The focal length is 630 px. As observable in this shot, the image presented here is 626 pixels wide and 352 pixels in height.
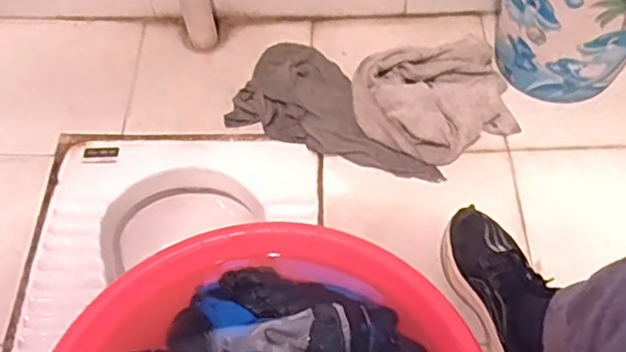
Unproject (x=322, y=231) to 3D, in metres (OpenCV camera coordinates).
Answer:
(0.011, 0.066, 0.739)

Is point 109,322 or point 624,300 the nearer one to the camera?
point 624,300

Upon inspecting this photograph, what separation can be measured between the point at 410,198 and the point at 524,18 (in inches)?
12.44

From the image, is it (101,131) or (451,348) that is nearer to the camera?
(451,348)

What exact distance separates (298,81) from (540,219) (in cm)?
43.3

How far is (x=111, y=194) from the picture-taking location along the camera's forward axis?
980mm

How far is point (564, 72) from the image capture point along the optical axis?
0.969 meters

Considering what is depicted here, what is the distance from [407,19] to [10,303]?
2.656 feet

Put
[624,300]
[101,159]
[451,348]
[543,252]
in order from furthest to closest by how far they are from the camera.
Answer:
[101,159] → [543,252] → [451,348] → [624,300]

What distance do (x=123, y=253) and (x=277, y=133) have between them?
0.320m

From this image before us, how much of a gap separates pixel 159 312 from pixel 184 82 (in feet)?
1.589

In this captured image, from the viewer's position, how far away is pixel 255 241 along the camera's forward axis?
74.1 centimetres

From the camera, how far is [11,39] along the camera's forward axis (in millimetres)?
1148

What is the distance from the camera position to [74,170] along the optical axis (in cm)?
100.1

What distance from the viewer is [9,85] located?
110.3 centimetres

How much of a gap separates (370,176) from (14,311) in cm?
54.4

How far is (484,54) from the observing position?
106.0 cm

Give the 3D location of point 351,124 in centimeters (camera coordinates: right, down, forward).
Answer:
(6.2, -8.3, 100.5)

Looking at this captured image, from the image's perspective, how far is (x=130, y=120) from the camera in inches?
41.70

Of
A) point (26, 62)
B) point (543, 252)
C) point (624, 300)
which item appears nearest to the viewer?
point (624, 300)

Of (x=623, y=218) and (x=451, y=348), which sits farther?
(x=623, y=218)

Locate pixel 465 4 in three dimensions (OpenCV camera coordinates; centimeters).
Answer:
(28.2, -31.7, 116.2)

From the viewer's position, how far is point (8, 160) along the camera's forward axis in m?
1.014
